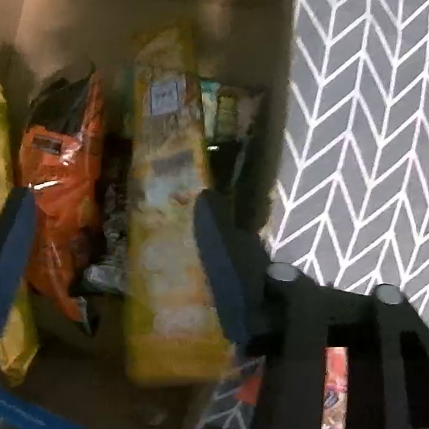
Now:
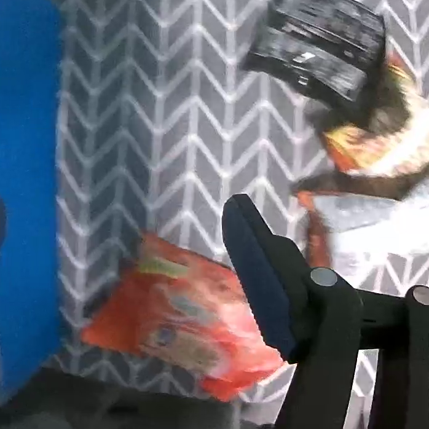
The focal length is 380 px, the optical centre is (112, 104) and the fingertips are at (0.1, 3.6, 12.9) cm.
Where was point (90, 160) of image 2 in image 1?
[294, 202]
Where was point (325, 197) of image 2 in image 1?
out of view
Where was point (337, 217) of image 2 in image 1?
out of view
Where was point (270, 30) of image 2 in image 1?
out of view
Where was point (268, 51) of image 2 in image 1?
out of view
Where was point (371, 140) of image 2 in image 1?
out of view
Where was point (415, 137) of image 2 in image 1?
out of view
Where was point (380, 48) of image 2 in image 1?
out of view
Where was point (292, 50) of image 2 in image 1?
out of view
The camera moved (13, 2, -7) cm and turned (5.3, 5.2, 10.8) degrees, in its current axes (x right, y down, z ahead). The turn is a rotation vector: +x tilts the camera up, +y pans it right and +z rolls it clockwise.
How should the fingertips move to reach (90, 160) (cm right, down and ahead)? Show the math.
Match in image 1: (294, 202)
Lens distortion: too large to triangulate
Depth ≈ 30.2 cm
Right of the camera = (x - centre x) × depth / focal length = (90 - 112) × 30.2 / 380 = -1.7 cm
Down from the camera = (y - centre y) × depth / focal length = (160 - 104) × 30.2 / 380 = 4.5 cm
From the fingertips = (right, down, depth) - fingertips = (-1.7, 4.5, 30.2) - (0.1, 3.6, 12.9) = (-1.8, 0.9, 17.3) cm
Between the fingers? no
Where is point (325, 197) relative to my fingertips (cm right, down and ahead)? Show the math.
Match in image 1: out of view, so can't triangulate
Depth ≈ 22.1 cm
Right of the camera ≈ 14.3 cm
Down from the camera ≈ 6.3 cm
From the fingertips = (right, down, depth) - fingertips = (14.3, 6.3, 22.1) - (0.1, 3.6, 12.9) = (14.2, 2.7, 9.2) cm
Between the fingers? no
